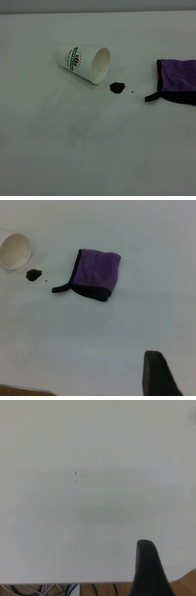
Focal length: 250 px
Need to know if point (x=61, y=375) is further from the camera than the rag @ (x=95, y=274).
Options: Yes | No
No
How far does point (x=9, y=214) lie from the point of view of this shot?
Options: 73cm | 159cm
73cm
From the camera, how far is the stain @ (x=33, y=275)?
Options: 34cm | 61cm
61cm
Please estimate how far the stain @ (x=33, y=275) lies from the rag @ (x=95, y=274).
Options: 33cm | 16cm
16cm
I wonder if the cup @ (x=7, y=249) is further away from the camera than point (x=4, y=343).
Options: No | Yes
Yes
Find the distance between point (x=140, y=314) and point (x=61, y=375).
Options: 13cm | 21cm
21cm
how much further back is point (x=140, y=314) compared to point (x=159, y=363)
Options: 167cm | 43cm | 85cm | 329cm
43cm
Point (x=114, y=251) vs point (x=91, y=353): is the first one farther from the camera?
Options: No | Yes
Yes
